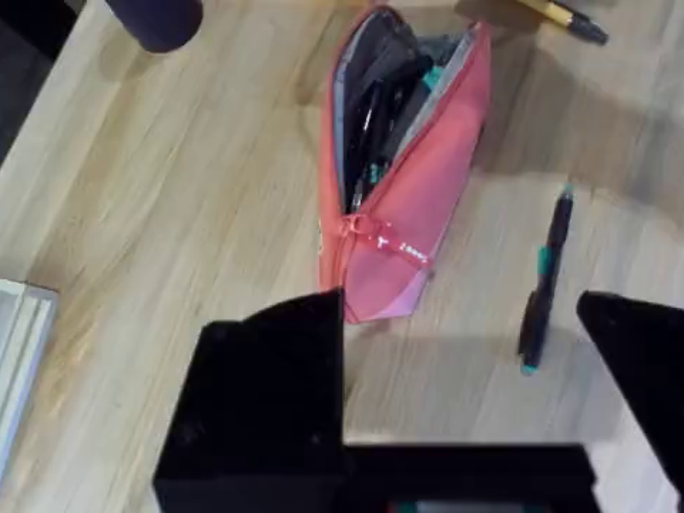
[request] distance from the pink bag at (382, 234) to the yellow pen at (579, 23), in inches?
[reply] Around 10.1 inches, point to point.
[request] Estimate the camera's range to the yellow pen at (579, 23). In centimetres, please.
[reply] About 41.7 centimetres.
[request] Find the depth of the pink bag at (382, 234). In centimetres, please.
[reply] Maybe 32.7 centimetres.
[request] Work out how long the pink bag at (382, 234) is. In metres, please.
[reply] Approximately 0.222 metres.
